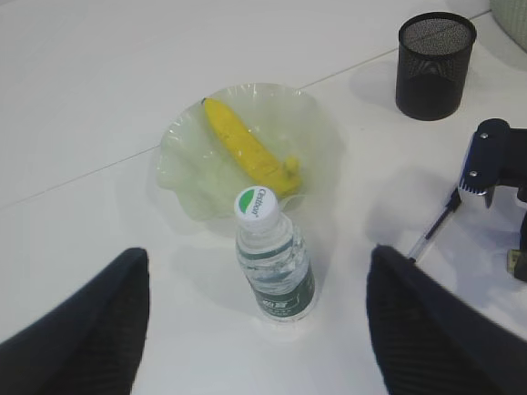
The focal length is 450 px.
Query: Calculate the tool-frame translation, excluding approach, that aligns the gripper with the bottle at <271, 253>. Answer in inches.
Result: 0.5 inches to the right, 4.6 inches down
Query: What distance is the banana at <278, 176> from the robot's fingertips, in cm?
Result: 37.0 centimetres
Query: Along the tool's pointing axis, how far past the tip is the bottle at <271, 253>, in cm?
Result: 19.6 centimetres
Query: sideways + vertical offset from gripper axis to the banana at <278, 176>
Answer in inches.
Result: 1.1 inches to the right, 4.6 inches down
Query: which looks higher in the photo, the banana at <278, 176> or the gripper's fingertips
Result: the banana at <278, 176>
